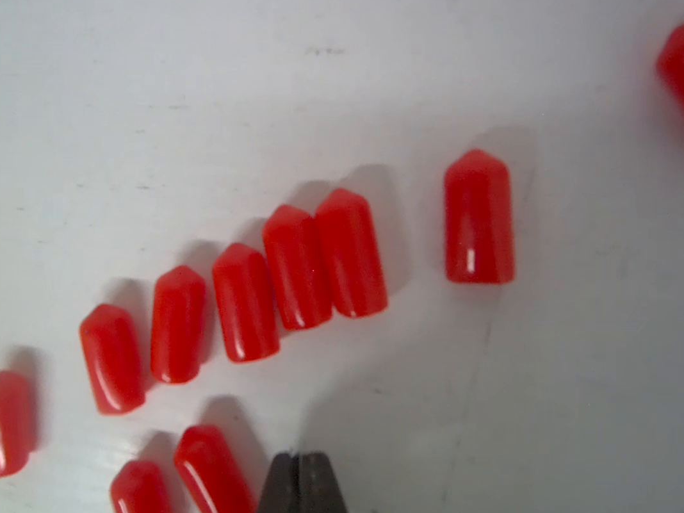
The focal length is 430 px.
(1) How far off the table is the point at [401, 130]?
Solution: It's 0.0 centimetres up.
